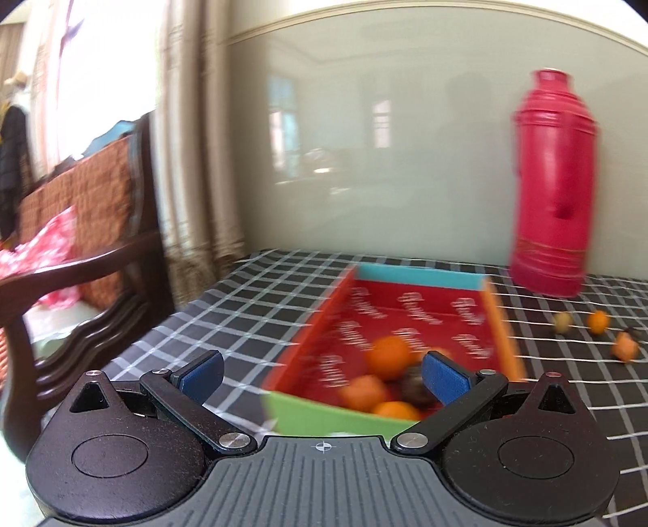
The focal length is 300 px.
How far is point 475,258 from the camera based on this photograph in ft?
1.751

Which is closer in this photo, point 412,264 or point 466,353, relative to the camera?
point 466,353

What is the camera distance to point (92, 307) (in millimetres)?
648

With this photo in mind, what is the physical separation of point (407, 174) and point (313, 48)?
1.103 ft

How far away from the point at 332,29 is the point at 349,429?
26.59 inches

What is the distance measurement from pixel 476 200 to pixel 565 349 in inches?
13.14

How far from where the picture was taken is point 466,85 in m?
0.426

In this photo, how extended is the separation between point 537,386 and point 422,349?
22.3cm

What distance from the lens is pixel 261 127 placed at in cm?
60.0

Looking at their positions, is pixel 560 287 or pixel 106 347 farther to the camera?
pixel 106 347

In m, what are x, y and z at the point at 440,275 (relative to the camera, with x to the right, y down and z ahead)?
(0.137, -0.005, 0.337)

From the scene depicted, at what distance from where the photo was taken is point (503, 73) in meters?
0.387

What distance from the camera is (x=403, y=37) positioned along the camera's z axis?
1.406 feet

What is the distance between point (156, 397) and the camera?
2.88 inches

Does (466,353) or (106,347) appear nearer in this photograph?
(466,353)

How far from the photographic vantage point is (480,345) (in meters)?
0.286

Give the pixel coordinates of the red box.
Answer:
(408,320)

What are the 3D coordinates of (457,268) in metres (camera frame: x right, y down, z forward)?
(0.234, -0.019, 0.492)
